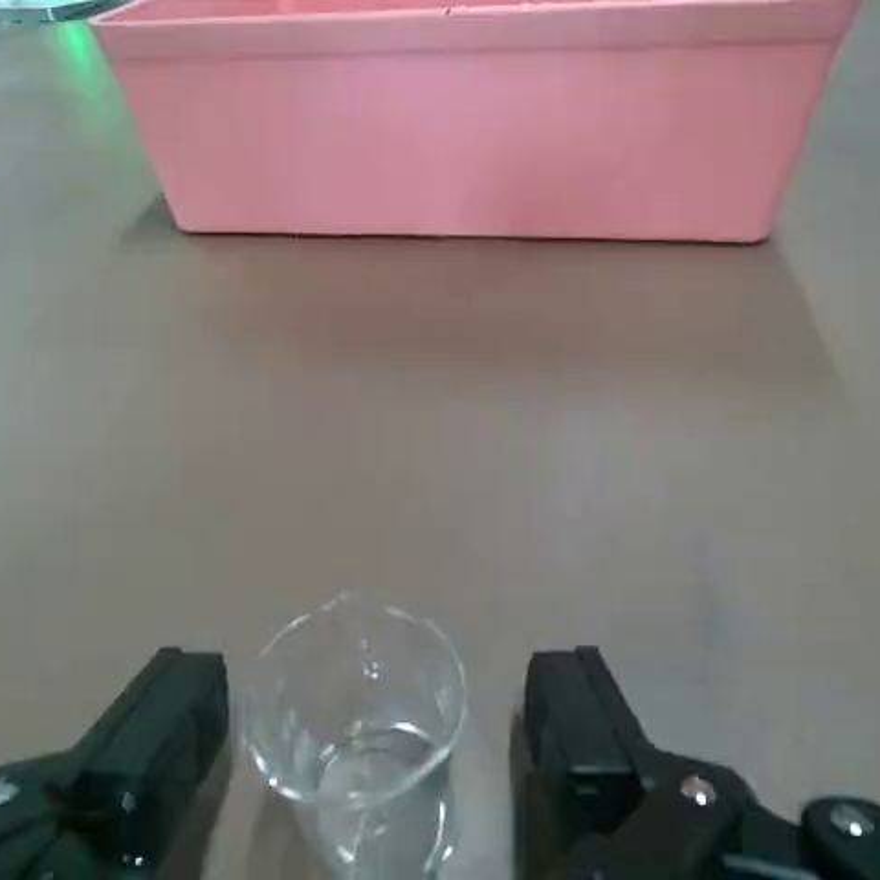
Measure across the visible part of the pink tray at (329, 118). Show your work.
Physical size ~ 29.7 cm
Edges: (138, 121), (807, 121)
Size in pixels = 807 - 138 = 669 px
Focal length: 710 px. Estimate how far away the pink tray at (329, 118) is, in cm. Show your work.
Distance = focal length * physical size / size in pixels = 710 * 29.7 / 669 = 31.5 cm
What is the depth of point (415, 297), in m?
0.315
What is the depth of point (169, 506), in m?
0.226
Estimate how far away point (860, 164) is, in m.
0.397
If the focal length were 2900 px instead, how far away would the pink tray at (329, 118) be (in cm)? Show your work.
Distance = focal length * physical size / size in pixels = 2900 * 29.7 / 669 = 128.7 cm
